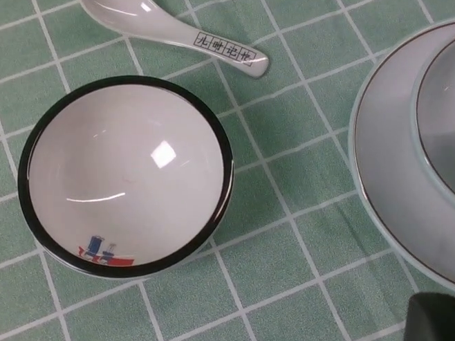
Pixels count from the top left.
[request] From this photo, how wide is the bowl at x=127, y=164?
[reply] 112 mm
[request] How far does the camera sit from the bowl at x=127, y=164?
[reply] 361 mm
